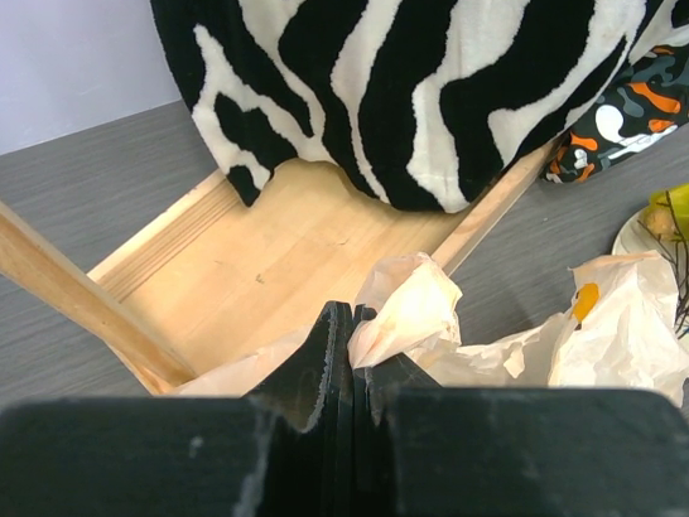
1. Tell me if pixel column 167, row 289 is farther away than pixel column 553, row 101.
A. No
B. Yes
B
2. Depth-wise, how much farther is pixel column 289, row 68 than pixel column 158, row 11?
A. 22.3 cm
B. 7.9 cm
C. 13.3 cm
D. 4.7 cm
B
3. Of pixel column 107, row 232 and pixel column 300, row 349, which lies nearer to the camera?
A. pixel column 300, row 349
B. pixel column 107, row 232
A
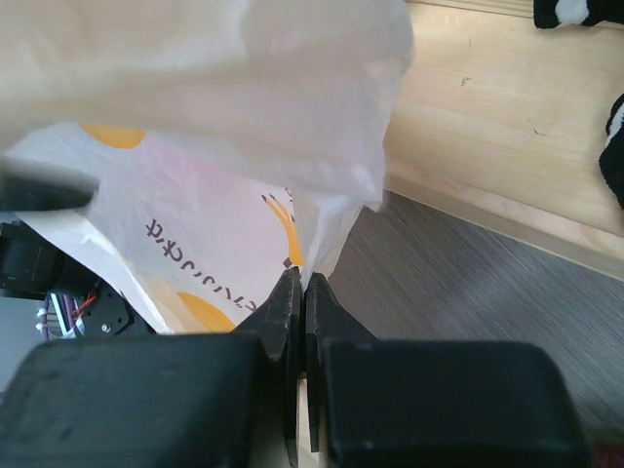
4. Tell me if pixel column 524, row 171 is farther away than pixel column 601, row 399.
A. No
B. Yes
B
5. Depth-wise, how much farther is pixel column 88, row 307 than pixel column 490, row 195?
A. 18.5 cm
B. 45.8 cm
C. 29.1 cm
A
